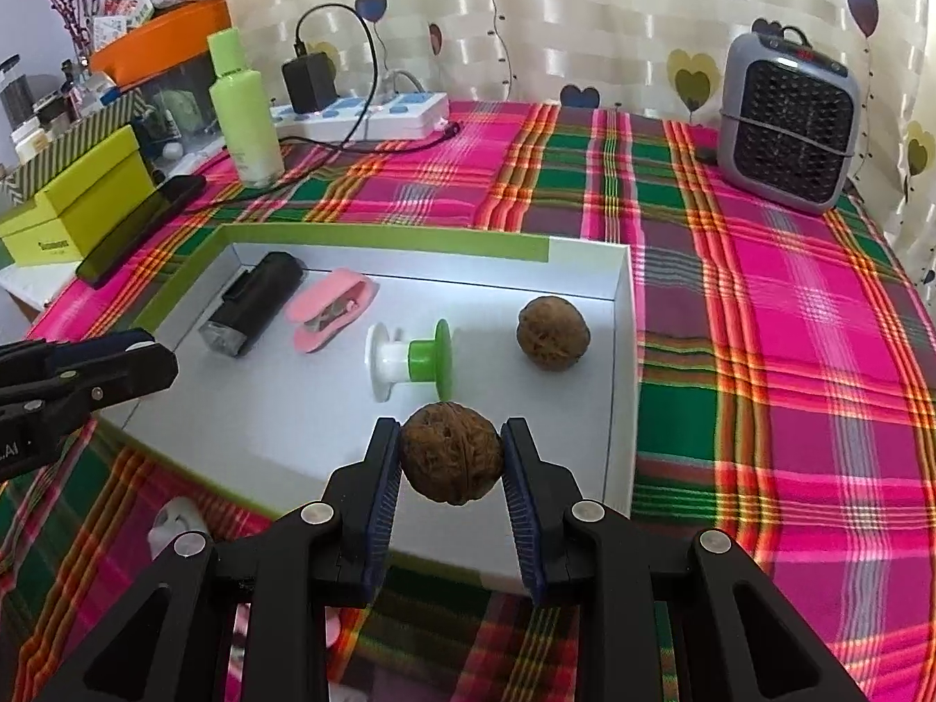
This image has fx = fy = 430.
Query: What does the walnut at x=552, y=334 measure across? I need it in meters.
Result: Around 0.029 meters
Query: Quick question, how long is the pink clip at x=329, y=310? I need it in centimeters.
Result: Around 4.7 centimeters
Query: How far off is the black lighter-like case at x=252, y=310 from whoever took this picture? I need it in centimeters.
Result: Around 21.1 centimeters
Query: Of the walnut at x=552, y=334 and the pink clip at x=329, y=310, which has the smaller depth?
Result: The walnut
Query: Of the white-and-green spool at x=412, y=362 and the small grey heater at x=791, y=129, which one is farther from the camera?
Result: The small grey heater
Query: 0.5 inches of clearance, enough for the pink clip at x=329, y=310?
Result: No
